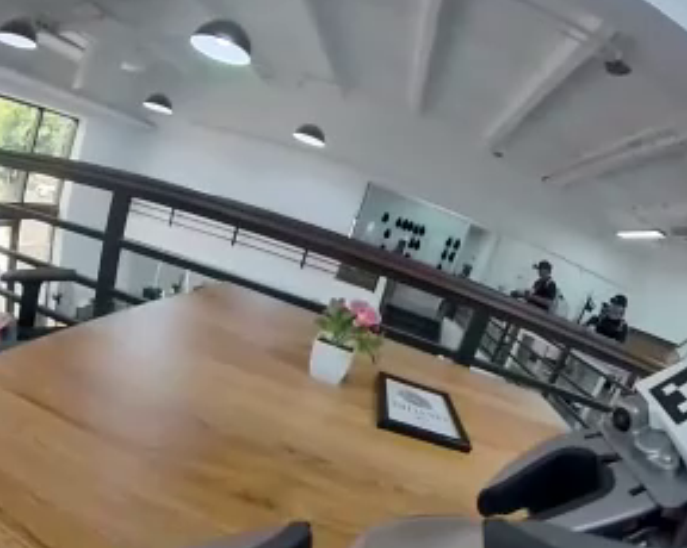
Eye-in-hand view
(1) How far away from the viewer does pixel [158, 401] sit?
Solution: 0.38 m
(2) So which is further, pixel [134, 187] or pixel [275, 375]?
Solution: pixel [134, 187]
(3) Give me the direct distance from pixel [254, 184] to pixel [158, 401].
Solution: 6.74 m
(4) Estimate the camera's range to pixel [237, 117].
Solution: 6.50 m
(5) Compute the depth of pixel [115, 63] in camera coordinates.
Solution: 4.99 m
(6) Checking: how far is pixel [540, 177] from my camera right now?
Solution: 5.75 m
